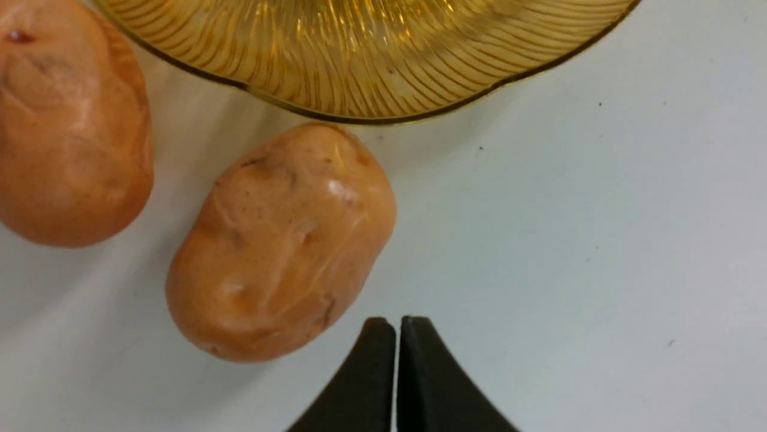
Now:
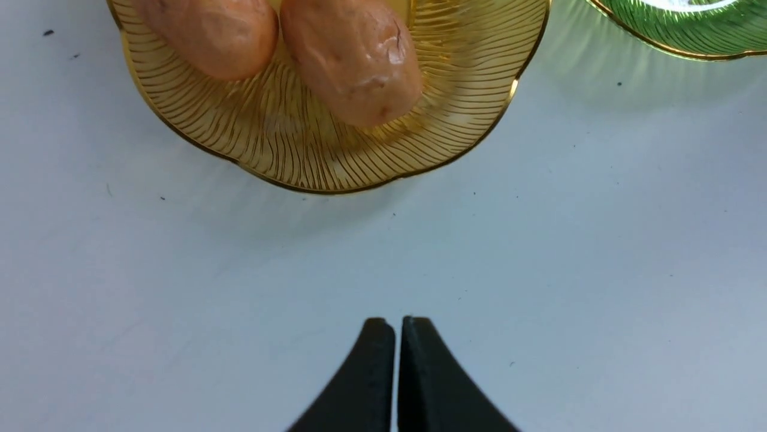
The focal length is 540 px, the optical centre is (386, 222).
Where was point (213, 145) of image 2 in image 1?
[208, 64]
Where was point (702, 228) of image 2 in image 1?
out of view
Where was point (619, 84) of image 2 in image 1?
out of view
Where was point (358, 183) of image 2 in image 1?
[437, 102]
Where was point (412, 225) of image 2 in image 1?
[511, 160]
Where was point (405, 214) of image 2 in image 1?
[500, 145]
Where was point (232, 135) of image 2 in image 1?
[235, 48]
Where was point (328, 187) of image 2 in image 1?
[392, 112]
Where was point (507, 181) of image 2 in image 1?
[646, 80]
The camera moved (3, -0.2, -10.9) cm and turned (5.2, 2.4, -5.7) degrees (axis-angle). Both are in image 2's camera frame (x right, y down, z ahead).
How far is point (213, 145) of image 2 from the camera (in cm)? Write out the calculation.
In image 1: (208, 64)
Lens distortion: small
With the camera's turn undone = (208, 64) rotated by (-5.2, -2.4, 5.7) degrees = (201, 96)
Disparity in y = 96 - 145 = -49 px
Pixels from centre = 96 - 222 = -126 px
Depth = (focal length · move down - pixels from centre · move ahead) / disparity = (540 · (-0.2) - (-126) · (-10.9)) / (-49) = (-108 - 1373.4) / (-49) = -1481.4 / (-49) = 30.2 cm
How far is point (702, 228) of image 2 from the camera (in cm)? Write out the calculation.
In image 1: out of view, so can't triangulate
Depth by eye ≈ 38.0 cm
